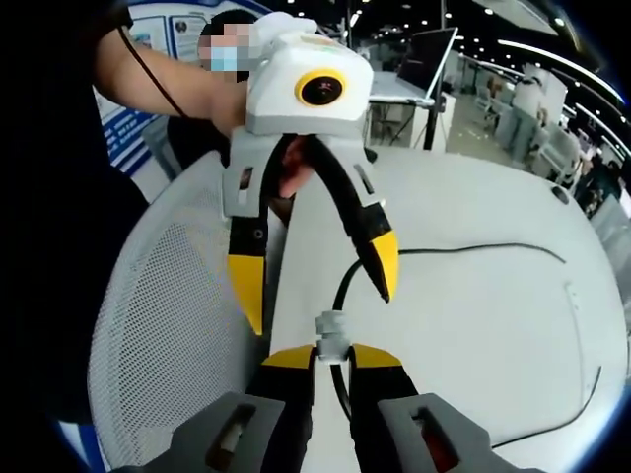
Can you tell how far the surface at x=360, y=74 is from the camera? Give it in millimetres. I'd say 84 millimetres.
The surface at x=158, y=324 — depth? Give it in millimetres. Roughly 149 millimetres.
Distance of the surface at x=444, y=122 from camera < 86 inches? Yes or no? Yes
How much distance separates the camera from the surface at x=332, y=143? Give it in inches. 5.2 inches or so.
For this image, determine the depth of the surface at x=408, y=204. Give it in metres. 0.356 metres or so.
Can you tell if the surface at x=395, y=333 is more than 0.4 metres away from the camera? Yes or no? No
